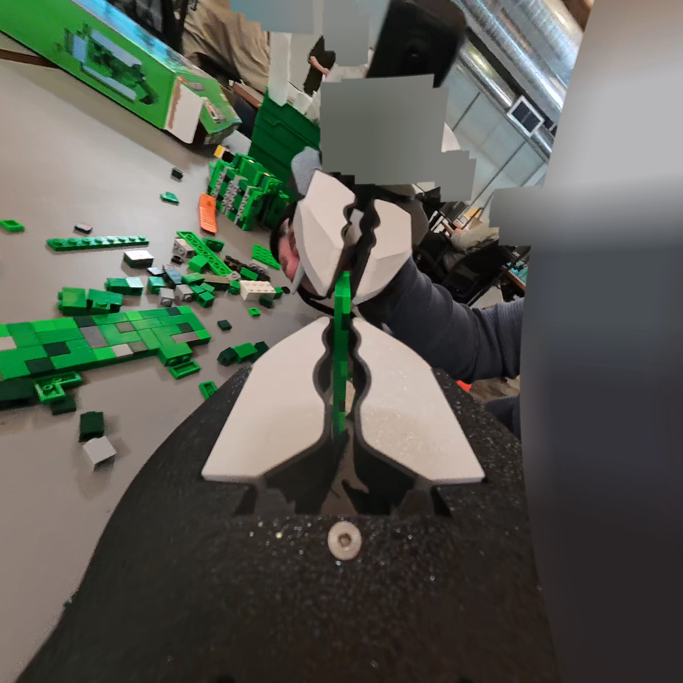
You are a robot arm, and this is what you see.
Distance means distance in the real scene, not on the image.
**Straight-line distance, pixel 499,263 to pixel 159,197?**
Approximately 261.9 centimetres

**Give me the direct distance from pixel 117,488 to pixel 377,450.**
Approximately 12.3 centimetres

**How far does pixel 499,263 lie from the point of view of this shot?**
Approximately 238.4 centimetres

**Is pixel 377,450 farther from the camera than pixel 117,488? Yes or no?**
No

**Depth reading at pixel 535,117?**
Approximately 483.0 centimetres

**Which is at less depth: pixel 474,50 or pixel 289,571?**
Pixel 289,571

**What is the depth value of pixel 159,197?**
Approximately 29.9 centimetres

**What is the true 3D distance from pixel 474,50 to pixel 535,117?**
Approximately 146.6 centimetres

